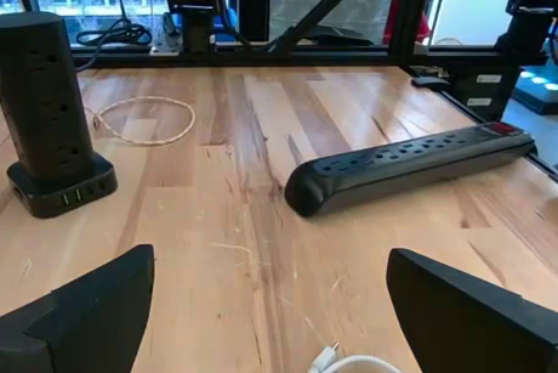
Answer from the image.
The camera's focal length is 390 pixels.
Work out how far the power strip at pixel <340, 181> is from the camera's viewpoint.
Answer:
34 centimeters
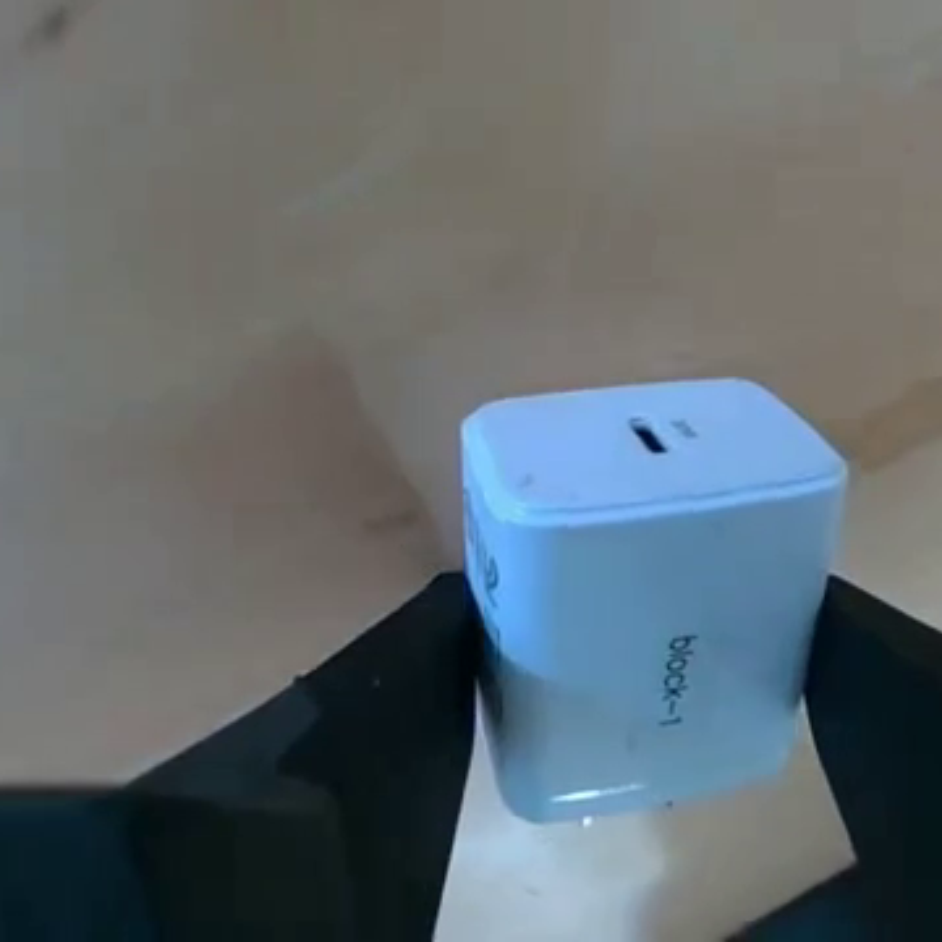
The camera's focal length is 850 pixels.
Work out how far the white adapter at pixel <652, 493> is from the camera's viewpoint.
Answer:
8 centimeters
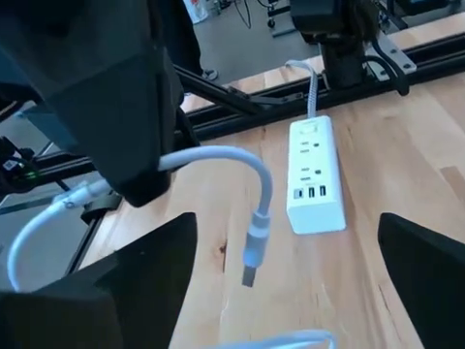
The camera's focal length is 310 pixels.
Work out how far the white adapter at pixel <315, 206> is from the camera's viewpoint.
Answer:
27 centimeters
